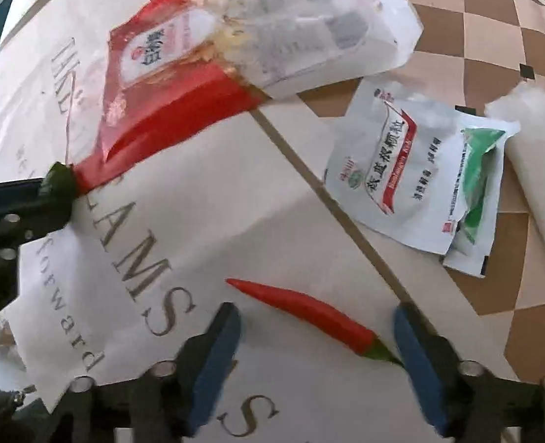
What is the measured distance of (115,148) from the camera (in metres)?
0.15

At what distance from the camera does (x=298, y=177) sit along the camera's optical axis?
0.444 feet

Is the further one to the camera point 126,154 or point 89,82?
point 89,82

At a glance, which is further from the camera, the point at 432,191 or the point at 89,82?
the point at 89,82

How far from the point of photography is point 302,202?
0.436 ft

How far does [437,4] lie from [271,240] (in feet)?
0.63

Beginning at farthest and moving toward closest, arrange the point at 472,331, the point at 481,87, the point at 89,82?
the point at 89,82
the point at 481,87
the point at 472,331

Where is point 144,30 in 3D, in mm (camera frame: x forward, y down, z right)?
(172, -134, -96)

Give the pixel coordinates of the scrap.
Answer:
[60,182]

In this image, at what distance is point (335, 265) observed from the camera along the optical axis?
12.6cm

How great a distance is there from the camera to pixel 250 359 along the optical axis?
0.12 metres

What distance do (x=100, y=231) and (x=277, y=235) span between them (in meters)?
0.10

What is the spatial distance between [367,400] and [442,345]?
0.05m

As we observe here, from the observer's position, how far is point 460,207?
0.11 meters

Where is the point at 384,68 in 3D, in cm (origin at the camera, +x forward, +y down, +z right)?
(13.7, -8.1, 5.6)

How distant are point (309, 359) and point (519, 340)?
0.10 meters

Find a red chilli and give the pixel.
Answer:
[314, 315]

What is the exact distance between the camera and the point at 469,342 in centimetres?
10.8

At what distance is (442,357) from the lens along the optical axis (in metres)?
0.07
